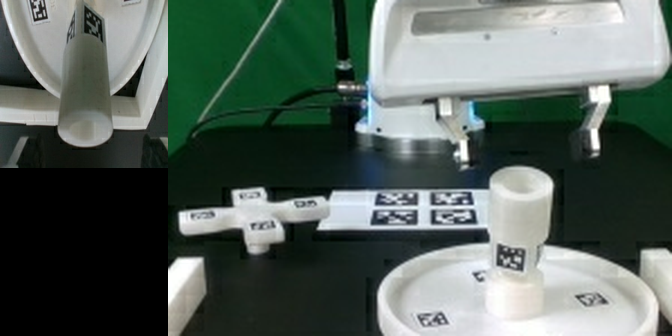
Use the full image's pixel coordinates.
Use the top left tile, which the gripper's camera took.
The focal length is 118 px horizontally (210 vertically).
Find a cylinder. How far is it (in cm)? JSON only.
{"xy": [86, 90], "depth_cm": 8.0}
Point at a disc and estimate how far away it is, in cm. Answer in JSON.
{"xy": [26, 49], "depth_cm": 17.3}
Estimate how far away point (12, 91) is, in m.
0.209
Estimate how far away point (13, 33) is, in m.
0.160
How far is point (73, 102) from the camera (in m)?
0.079
